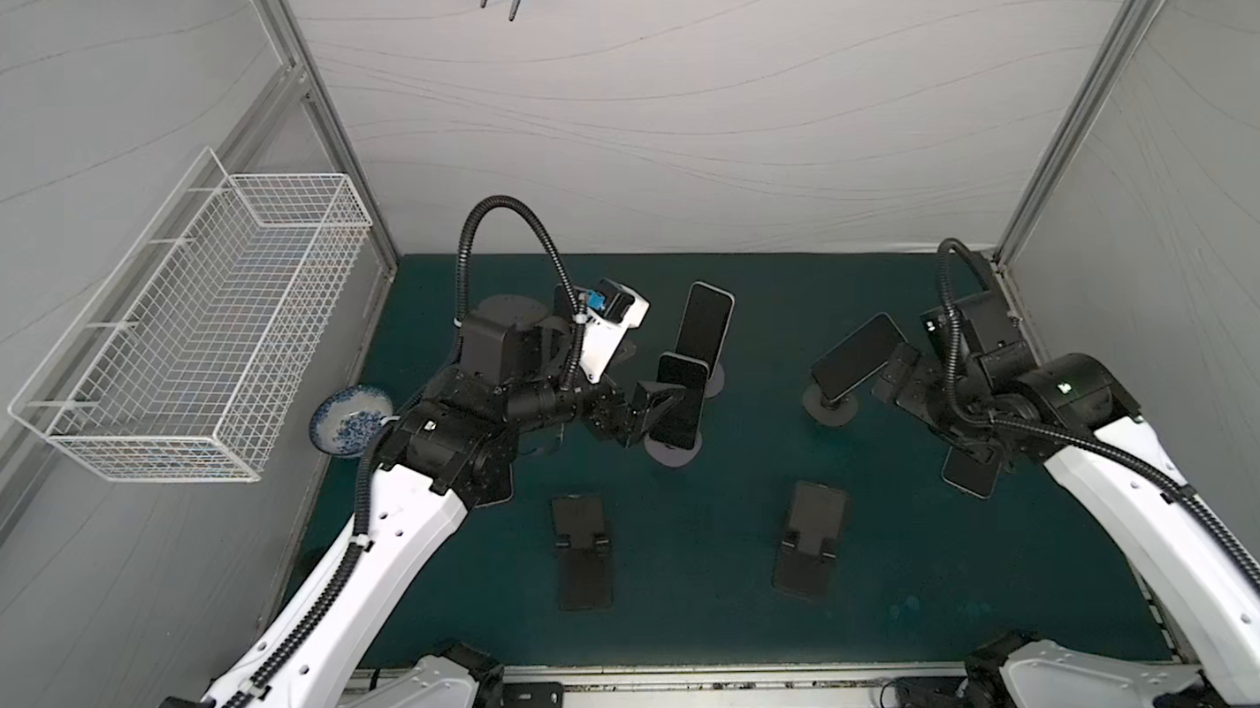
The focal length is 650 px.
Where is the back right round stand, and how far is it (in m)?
(837, 412), 1.031 m
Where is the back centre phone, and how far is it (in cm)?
(708, 312), 97.2 cm
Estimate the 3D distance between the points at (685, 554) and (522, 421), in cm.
42.0
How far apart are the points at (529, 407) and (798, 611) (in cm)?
48.4
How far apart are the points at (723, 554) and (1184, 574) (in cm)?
55.2
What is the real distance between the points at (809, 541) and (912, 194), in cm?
67.4
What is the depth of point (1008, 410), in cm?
50.1
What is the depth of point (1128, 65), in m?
0.95
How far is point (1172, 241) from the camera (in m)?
0.87
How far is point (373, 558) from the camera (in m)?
0.44
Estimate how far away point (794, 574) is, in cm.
86.0
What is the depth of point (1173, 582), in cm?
43.5
